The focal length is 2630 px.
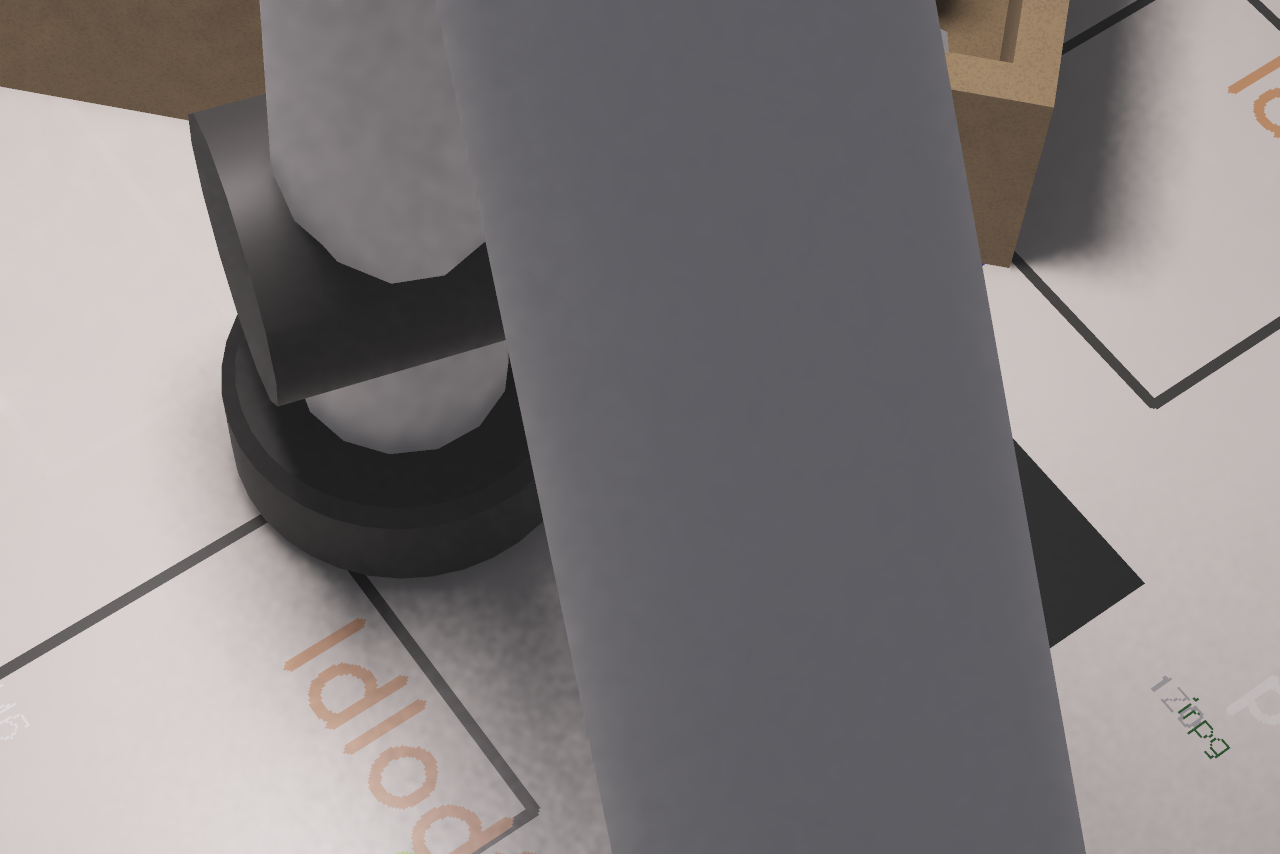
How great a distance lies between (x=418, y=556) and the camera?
2.240ft

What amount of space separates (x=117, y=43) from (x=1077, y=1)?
28.9 cm

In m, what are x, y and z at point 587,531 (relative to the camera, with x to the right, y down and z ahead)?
(-0.006, 0.012, 0.293)

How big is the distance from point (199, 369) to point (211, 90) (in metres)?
0.086

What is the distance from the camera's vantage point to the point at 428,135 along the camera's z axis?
0.534 m

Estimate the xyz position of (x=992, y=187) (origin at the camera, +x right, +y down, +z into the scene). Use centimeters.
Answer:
(9.7, -6.6, 72.4)

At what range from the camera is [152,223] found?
29.61 inches

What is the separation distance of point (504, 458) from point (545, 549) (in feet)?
0.123

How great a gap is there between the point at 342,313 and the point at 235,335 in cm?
10.2

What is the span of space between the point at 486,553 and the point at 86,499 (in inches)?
4.32

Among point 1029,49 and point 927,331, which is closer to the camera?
point 927,331

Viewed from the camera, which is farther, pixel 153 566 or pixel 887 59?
pixel 153 566

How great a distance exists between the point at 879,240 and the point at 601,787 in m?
0.074

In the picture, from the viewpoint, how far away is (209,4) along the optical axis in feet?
2.370

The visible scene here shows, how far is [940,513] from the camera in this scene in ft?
0.946

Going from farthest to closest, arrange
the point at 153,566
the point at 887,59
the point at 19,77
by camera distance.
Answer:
1. the point at 19,77
2. the point at 153,566
3. the point at 887,59

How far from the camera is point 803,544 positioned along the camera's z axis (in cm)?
28.3

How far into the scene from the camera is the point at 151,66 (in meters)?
0.752

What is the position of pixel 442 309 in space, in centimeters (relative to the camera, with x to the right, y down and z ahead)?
(-4.6, -2.7, 61.0)

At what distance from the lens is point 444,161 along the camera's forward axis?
0.547 m

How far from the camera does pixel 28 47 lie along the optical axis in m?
0.756

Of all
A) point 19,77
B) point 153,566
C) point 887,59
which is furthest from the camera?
point 19,77

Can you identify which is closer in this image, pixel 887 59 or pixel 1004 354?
pixel 887 59
